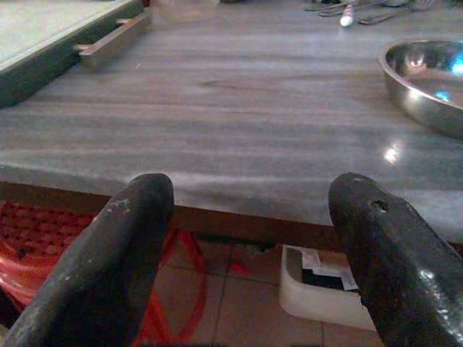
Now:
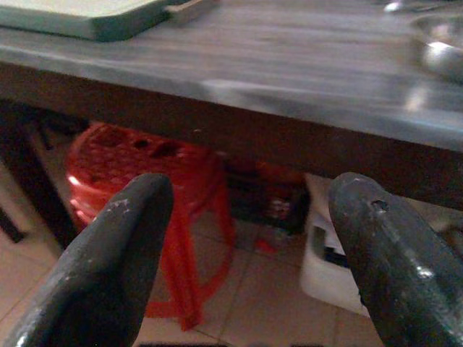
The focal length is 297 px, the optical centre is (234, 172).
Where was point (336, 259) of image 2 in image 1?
[314, 281]
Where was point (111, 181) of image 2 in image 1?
[46, 252]
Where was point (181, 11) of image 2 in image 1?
[96, 53]
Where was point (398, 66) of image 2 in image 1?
[378, 115]
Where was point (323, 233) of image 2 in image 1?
[299, 255]
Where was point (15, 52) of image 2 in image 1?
out of view
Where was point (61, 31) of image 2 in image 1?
out of view
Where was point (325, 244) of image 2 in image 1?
[302, 266]
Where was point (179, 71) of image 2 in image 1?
[92, 160]
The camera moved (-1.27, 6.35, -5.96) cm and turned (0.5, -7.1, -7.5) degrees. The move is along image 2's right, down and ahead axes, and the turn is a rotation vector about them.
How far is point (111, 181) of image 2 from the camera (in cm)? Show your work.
Same point in image 1: (46, 252)
Lens distortion: small
Corrected for the turn = (46, 252) rotated by (-0.5, 7.1, 7.5) degrees = (85, 228)
Shift in y = 228 - 181 = 47 px
Pixels from centre = 228 - 172 = 56 px
Depth = (focal length · move down - pixels from centre · move ahead) / shift = (297 · 6.35 - 56 · (-5.96)) / 47 = (1885.95 - (-333.76)) / 47 = 2219.71 / 47 = 47.2 cm
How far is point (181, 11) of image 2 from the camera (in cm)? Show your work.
Same point in image 1: (96, 53)
Lens distortion: small
Corrected for the turn = (96, 53) rotated by (-0.5, 7.1, 7.5) degrees = (154, 47)
Shift in y = 47 - 11 = 36 px
Pixels from centre = 47 - 172 = -125 px
Depth = (focal length · move down - pixels from centre · move ahead) / shift = (297 · 6.35 - (-125) · (-5.96)) / 36 = (1885.95 - 745) / 36 = 1140.95 / 36 = 31.7 cm
